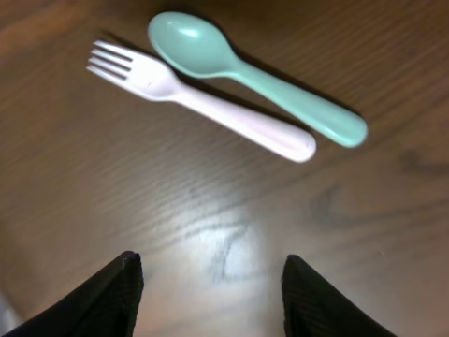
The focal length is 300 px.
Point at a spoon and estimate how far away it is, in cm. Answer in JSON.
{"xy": [189, 41], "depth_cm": 19.1}
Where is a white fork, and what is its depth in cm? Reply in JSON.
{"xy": [131, 69], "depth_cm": 20.0}
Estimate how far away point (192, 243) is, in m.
0.242
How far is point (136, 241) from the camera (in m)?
0.241
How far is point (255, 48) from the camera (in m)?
0.198
